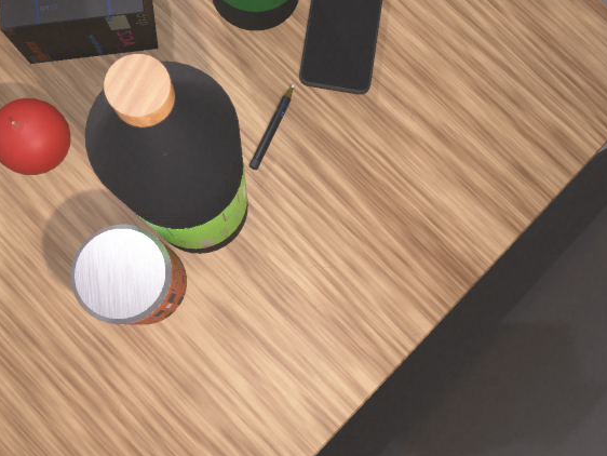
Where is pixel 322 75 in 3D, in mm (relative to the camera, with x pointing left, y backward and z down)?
(-18, -624, -144)

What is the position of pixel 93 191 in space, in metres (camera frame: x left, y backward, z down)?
(0.192, -0.603, -0.033)

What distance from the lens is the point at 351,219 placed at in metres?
0.614

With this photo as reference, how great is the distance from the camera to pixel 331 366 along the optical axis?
0.594 meters

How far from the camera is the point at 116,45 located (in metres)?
0.606

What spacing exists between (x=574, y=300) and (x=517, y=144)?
0.595ft

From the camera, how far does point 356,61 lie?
0.628m

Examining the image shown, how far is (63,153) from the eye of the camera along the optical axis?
574 mm

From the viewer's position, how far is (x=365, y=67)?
628 mm

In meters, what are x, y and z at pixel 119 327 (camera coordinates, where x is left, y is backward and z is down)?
(0.163, -0.587, 0.088)

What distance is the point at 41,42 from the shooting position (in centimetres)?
57.7

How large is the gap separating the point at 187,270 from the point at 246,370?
103 millimetres

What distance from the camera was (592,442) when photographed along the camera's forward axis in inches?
13.12

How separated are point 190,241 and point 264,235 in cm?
10.7

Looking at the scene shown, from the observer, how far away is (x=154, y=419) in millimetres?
578
